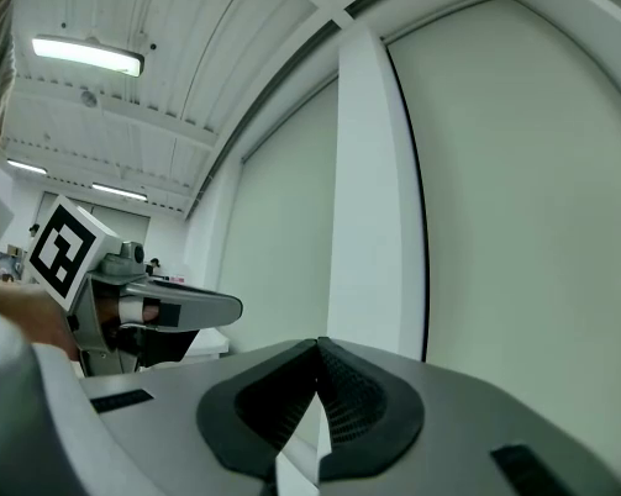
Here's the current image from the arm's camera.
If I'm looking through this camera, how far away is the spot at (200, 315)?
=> roughly 15.0 cm
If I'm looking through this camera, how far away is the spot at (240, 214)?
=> roughly 161.7 cm
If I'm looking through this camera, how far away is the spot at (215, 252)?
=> roughly 171.0 cm
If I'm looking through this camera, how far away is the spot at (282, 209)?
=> roughly 106.7 cm
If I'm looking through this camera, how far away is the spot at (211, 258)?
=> roughly 168.4 cm
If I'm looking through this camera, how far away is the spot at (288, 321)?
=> roughly 83.4 cm
